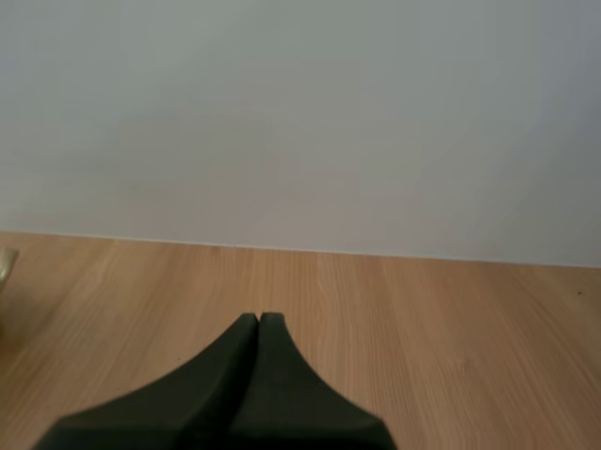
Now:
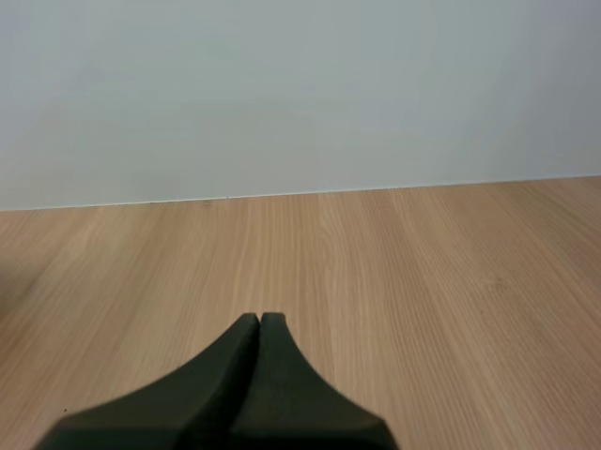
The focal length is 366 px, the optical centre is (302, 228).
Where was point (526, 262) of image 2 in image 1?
[493, 345]
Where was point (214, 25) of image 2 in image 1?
[247, 105]
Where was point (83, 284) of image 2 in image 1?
[98, 320]
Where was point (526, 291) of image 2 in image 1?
[490, 374]
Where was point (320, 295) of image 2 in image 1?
[311, 357]
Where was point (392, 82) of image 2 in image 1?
[394, 169]
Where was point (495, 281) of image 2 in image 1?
[464, 362]
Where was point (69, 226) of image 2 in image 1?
[87, 257]
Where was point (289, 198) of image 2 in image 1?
[291, 254]
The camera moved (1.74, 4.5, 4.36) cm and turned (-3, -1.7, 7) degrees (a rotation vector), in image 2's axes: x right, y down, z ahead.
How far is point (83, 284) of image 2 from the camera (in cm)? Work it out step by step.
Same point in image 1: (98, 320)
Lens distortion: small
With the camera's turn undone = (98, 320) rotated by (3, 1.7, -7) degrees = (126, 321)
Parallax in x = 126 - 83 = 43 px
Pixels from centre = 126 - 302 = -176 px
Depth = (focal length * move right - pixels from centre * move ahead) / parallax = (366 * 1.74 - (-176) * 4.36) / 43 = (636.84 - (-767.36)) / 43 = 1404.2 / 43 = 32.7 cm
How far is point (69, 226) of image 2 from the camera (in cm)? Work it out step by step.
Same point in image 1: (87, 257)
Lens distortion: small
With the camera's turn undone = (87, 257) rotated by (3, 1.7, -7) degrees = (106, 262)
Parallax in x = 106 - 69 = 37 px
Pixels from centre = 106 - 302 = -196 px
Depth = (focal length * move right - pixels from centre * move ahead) / parallax = (366 * 1.74 - (-196) * 4.36) / 37 = (636.84 - (-854.56)) / 37 = 1491.4 / 37 = 40.3 cm
